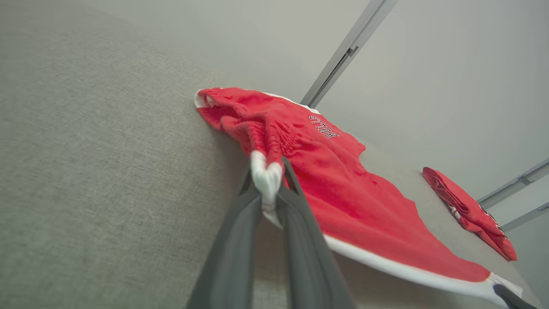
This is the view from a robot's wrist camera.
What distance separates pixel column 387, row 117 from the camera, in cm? 78.9cm
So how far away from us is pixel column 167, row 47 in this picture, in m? 0.328m
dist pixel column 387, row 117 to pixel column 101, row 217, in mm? 860mm
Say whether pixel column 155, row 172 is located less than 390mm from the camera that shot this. yes
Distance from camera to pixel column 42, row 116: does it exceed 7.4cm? yes
